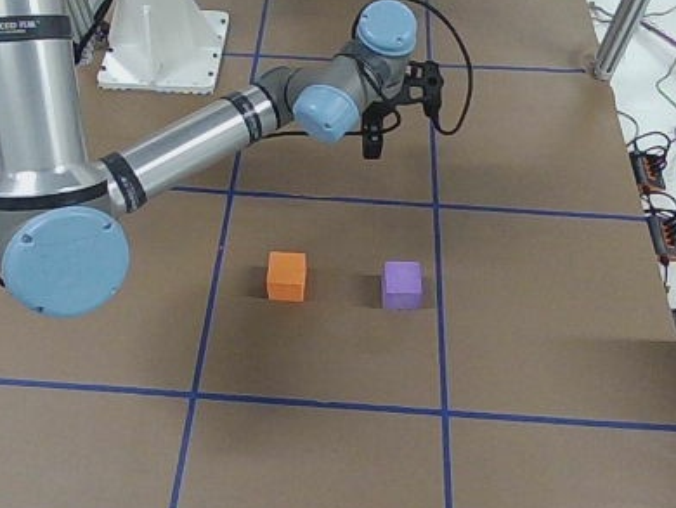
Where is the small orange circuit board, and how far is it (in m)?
(649, 169), 1.377 m
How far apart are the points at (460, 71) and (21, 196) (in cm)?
108.5
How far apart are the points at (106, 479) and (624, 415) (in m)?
0.797
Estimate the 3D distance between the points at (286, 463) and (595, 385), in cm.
50.7
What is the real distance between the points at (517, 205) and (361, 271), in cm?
33.9
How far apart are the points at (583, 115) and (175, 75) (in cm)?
89.1
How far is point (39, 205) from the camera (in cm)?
60.6
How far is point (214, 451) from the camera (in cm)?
96.6
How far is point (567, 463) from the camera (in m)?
0.960
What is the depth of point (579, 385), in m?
1.030
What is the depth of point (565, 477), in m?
0.947
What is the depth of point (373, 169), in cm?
128.3
